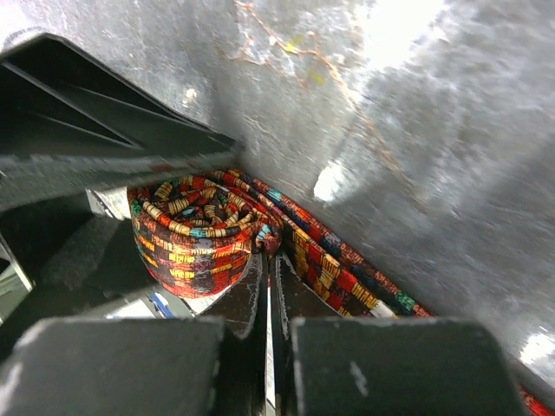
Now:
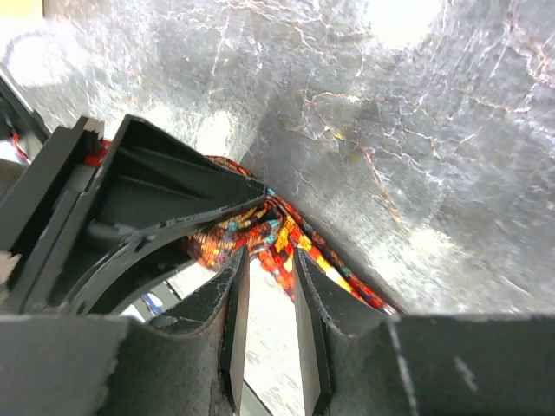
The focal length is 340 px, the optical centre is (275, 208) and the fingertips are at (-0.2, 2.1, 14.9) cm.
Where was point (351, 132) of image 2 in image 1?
[305, 35]
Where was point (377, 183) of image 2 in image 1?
[355, 112]
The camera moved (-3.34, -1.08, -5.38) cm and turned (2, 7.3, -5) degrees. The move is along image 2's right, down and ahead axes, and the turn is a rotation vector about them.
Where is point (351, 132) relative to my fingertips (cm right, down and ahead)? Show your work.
Match in image 1: (305, 35)
Lens distortion: small
Corrected for the turn = (305, 35) rotated by (-2, -7.3, 5) degrees = (276, 52)
Parallax in y = 52 − 132 = -80 px
Pixels from centre = 52 − 208 = -156 px
Depth = (focal length × move down − pixels from centre × move ahead) ÷ parallax = (340 × (-1.08) − (-156) × (-5.38)) ÷ (-80) = (-367.2 − 839.28) ÷ (-80) = -1206.48 ÷ (-80) = 15.1 cm
Right of the camera = (x − centre x) × depth ÷ focal length = (351 − 275) × 15.1 ÷ 340 = 3.4 cm
Down from the camera = (y − centre y) × depth ÷ focal length = (132 − 208) × 15.1 ÷ 340 = -3.4 cm
From the fingertips = (right, down, depth) − fingertips = (3.4, -3.4, 15.1) − (-0.2, 2.1, 14.9) = (3.6, -5.5, 0.2) cm
Would the fingertips close on that exact spot? no
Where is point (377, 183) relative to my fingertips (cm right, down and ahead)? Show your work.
Match in image 1: (355, 112)
Lens distortion: small
Corrected for the turn = (355, 112) rotated by (-2, -7.3, 5) degrees = (317, 132)
Parallax in x = 317 − 377 = -60 px
Pixels from centre = 317 − 275 = 42 px
Depth = (focal length × move right − pixels from centre × move ahead) ÷ parallax = (340 × (-3.34) − 42 × (-5.38)) ÷ (-60) = (-1135.6 − (-225.96)) ÷ (-60) = -909.64 ÷ (-60) = 15.2 cm
Right of the camera = (x − centre x) × depth ÷ focal length = (377 − 275) × 15.2 ÷ 340 = 4.6 cm
Down from the camera = (y − centre y) × depth ÷ focal length = (183 − 208) × 15.2 ÷ 340 = -1.1 cm
From the fingertips = (right, down, depth) − fingertips = (4.6, -1.1, 15.2) − (-0.2, 2.1, 14.9) = (4.8, -3.2, 0.3) cm
Would the fingertips close on that exact spot? no
